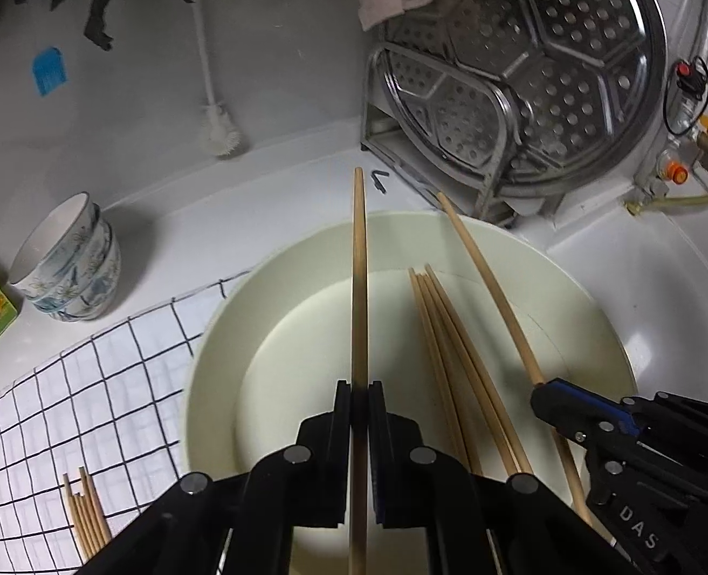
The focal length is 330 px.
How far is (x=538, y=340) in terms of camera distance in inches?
9.65

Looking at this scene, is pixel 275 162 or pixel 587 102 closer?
pixel 587 102

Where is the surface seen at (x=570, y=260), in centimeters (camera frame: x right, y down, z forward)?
(26.0, -3.7, 33.6)

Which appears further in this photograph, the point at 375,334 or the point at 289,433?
the point at 375,334

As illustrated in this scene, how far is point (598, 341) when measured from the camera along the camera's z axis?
19.9 cm

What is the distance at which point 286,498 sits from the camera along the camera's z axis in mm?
59

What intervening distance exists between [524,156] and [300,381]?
262 mm

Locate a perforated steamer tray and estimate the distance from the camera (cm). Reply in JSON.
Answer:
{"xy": [521, 54], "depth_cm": 19.6}

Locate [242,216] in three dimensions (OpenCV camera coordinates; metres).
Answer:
(-0.128, -0.083, 0.360)

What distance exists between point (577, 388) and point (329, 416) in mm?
125

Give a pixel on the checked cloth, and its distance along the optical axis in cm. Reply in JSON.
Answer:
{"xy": [89, 394], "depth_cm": 21.9}

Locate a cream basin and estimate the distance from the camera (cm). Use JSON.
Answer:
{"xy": [208, 355], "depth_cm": 17.8}

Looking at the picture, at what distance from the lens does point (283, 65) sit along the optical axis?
31.0cm

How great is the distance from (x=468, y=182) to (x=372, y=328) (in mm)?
175

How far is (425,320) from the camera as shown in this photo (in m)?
0.250

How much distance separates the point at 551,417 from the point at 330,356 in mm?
155

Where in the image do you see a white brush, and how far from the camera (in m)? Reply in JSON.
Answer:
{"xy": [215, 124], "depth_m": 0.310}

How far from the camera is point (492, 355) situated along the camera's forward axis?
23.6cm

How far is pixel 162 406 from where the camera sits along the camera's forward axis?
22.6 centimetres

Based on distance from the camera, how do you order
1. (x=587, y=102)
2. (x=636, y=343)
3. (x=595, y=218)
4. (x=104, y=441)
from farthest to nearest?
1. (x=595, y=218)
2. (x=636, y=343)
3. (x=104, y=441)
4. (x=587, y=102)

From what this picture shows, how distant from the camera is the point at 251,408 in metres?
0.209
